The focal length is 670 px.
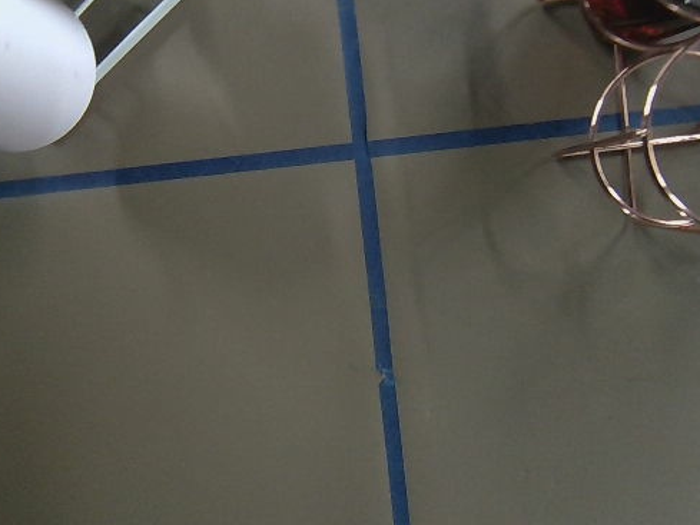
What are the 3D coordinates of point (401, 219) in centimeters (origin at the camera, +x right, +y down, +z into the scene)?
(3.0, -2.5, 39.1)

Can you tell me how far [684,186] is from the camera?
0.392 m

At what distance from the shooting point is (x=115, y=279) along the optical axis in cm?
39.1

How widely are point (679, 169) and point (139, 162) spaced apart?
12.34 inches

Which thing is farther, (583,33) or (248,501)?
(248,501)

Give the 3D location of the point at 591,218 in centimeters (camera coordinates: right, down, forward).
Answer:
(14.1, -2.6, 39.3)

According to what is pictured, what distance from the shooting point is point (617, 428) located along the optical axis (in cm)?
40.7

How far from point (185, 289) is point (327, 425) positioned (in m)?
0.118

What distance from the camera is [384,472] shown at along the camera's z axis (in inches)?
16.03

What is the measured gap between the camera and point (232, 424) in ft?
1.319

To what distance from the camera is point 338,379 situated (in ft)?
1.314

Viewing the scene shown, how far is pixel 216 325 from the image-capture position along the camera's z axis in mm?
395

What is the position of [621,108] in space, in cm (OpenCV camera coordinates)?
(15.6, -8.9, 38.6)

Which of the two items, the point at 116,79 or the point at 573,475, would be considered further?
the point at 573,475

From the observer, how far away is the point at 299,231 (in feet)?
1.281

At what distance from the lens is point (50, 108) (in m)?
0.276

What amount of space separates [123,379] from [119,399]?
1.3cm

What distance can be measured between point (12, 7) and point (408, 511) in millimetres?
339

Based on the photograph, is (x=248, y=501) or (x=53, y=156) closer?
(x=53, y=156)

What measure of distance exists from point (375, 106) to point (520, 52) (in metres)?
0.088

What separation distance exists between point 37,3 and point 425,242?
0.235 metres
